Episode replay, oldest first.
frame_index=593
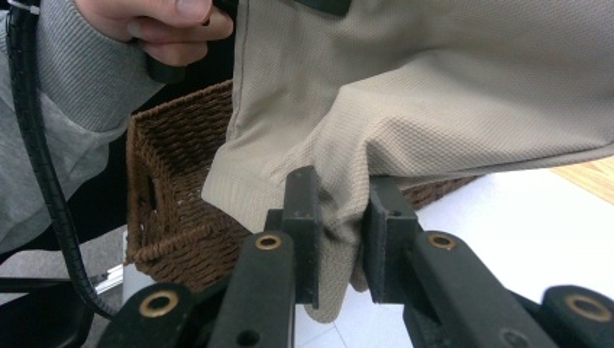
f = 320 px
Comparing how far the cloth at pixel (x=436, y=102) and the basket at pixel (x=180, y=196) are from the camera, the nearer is the cloth.
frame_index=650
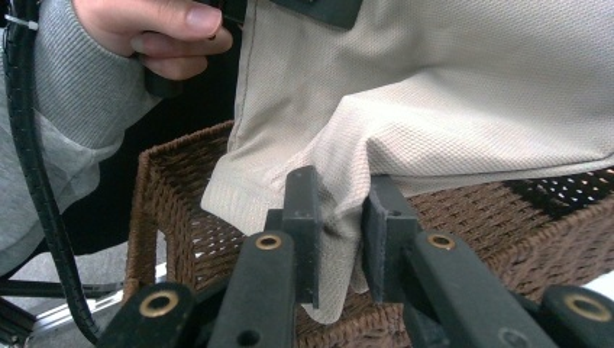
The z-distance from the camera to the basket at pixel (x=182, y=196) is 38 centimeters.
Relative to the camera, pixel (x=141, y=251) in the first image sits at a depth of 23 centimeters.
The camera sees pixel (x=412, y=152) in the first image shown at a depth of 9 centimeters.
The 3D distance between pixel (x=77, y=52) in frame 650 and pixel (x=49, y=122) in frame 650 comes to 5 centimeters.
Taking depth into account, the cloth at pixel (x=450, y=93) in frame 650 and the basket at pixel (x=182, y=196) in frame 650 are 34 centimeters apart.
